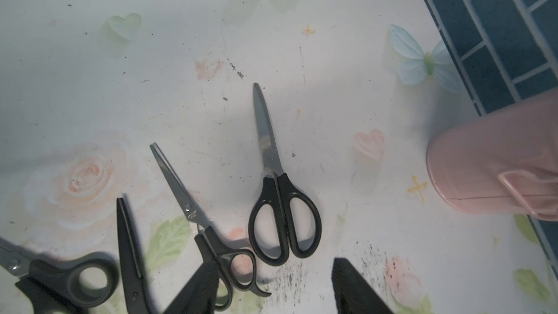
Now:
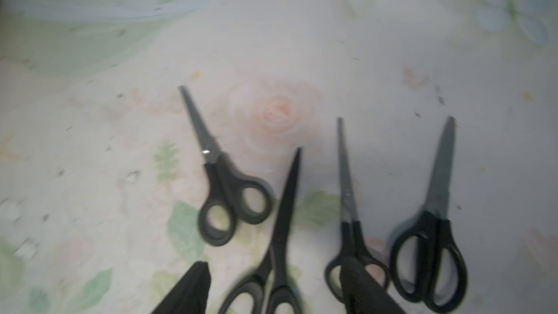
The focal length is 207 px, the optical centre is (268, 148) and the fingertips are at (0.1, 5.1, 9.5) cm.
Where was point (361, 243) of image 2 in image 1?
[219, 244]
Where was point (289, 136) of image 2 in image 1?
[109, 192]
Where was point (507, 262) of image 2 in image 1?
[348, 174]
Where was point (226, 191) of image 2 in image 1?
[56, 292]
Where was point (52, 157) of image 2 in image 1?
out of view
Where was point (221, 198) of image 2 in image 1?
[53, 303]
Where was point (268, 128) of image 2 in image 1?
[82, 198]
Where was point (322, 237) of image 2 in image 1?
[183, 263]
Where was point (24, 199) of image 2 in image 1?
out of view
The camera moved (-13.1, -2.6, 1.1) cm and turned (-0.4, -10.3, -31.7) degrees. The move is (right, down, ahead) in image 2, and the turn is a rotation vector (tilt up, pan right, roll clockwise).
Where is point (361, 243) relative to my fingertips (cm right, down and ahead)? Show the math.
In image 1: (219, 244)
Lens distortion: small
With the camera's turn undone = (219, 244) rotated by (0.4, 10.3, 31.7) degrees = (215, 210)
Disparity in x = 215 - 361 = -146 px
Pixels from centre = 215 - 268 = -53 px
Depth = (focal length * move right - pixels from centre * move ahead) / disparity = (207 * (-13.1) - (-53) * 1.1) / (-146) = (-2711.7 - (-58.3)) / (-146) = -2653.4 / (-146) = 18.2 cm
Right of the camera ~ 8.2 cm
Down from the camera ~ 7.8 cm
Offset = (right, down, depth) - fingertips = (8.2, 7.8, 18.2) - (0.1, 5.1, 9.5) = (8.1, 2.7, 8.7) cm
Between the fingers? no
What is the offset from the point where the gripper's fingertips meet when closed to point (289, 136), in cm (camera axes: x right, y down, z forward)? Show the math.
In image 1: (109, 192)
Lens distortion: small
With the camera's turn undone = (109, 192) rotated by (0.4, 10.3, 31.7) degrees = (161, 115)
Disparity in x = 161 - 289 = -128 px
Pixels from centre = 161 - 268 = -107 px
Depth = (focal length * move right - pixels from centre * move ahead) / disparity = (207 * (-13.1) - (-107) * 1.1) / (-128) = (-2711.7 - (-117.7)) / (-128) = -2594 / (-128) = 20.3 cm
Right of the camera = (x - centre x) * depth / focal length = (289 - 268) * 20.3 / 207 = 2.1 cm
Down from the camera = (y - centre y) * depth / focal length = (136 - 148) * 20.3 / 207 = -1.2 cm
Offset = (right, down, depth) - fingertips = (2.1, -1.2, 20.3) - (0.1, 5.1, 9.5) = (2.0, -6.3, 10.8) cm
Between the fingers? no
